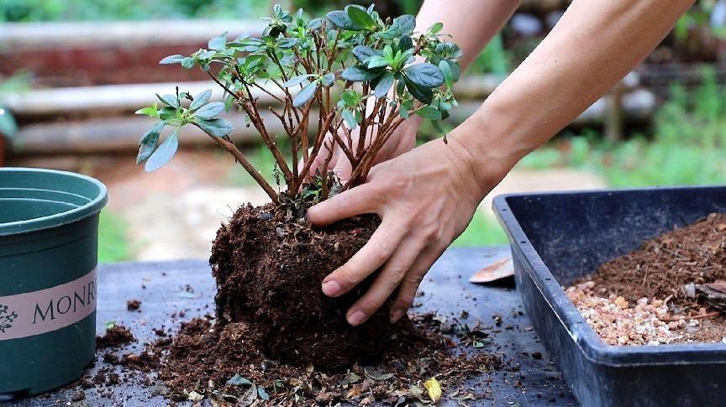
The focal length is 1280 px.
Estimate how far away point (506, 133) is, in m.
1.102
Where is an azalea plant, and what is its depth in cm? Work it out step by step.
Position in the image: (313, 93)
Edges: (144, 133), (457, 63)
Size in pixels = √((457 − 144)² + (133 − 63)²) = 321 px
Physical size ≈ 27.0 cm
Distance from the camera = focal length × physical size / size in pixels = 1280 × 27.0 / 321 = 107.7 cm
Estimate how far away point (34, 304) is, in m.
1.054
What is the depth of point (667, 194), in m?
1.282
